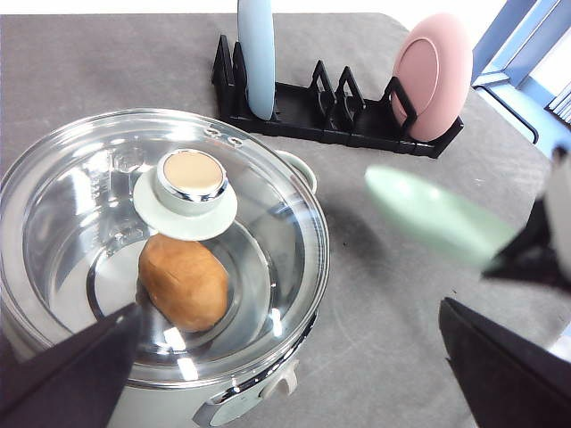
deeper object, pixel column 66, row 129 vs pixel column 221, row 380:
pixel column 66, row 129
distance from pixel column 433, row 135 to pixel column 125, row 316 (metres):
0.658
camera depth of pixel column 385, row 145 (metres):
0.704
